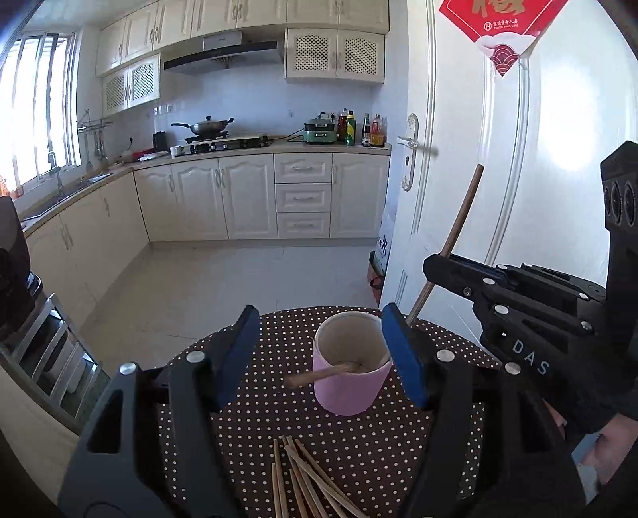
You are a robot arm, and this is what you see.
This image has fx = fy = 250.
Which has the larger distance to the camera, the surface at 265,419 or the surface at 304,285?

the surface at 304,285

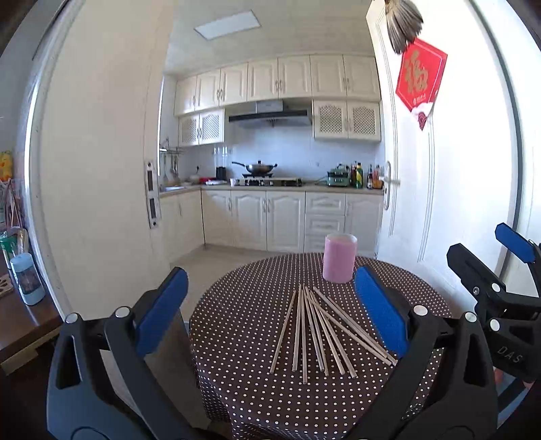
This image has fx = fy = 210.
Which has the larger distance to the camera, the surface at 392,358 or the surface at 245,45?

the surface at 245,45

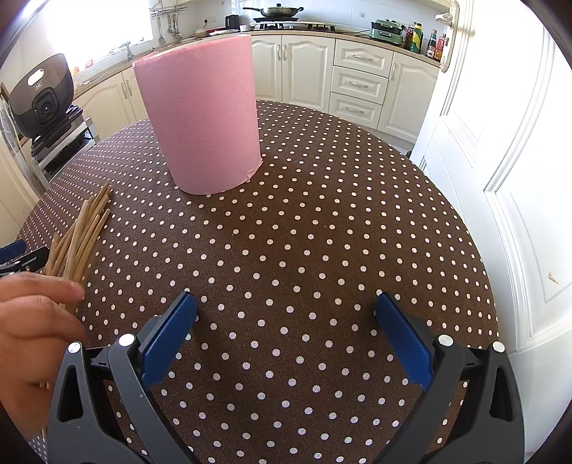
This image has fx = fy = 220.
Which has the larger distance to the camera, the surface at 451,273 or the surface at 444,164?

the surface at 444,164

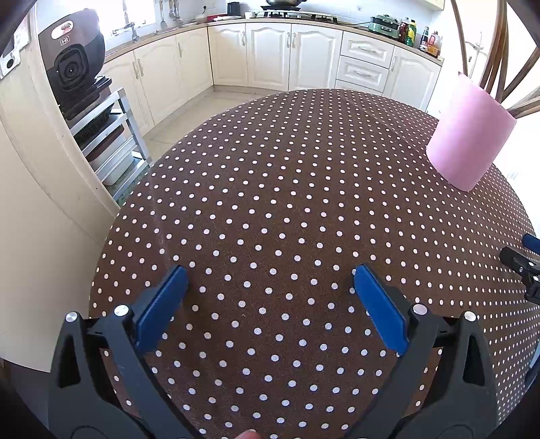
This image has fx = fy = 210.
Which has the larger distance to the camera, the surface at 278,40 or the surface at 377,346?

the surface at 278,40

